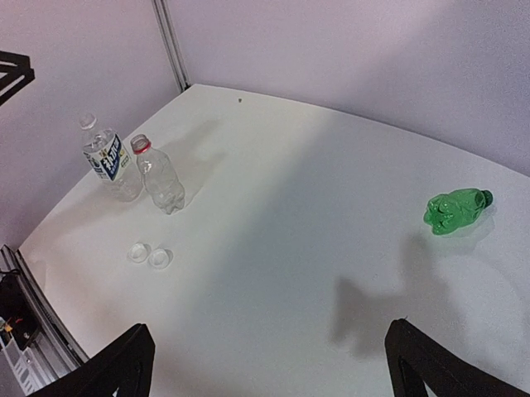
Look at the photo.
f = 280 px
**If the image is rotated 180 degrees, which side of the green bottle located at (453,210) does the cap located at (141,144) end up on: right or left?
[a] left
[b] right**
[b]

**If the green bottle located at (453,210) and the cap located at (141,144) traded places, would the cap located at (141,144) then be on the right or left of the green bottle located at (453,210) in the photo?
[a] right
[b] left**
[a]

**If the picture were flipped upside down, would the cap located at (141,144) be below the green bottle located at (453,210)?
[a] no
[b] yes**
[b]

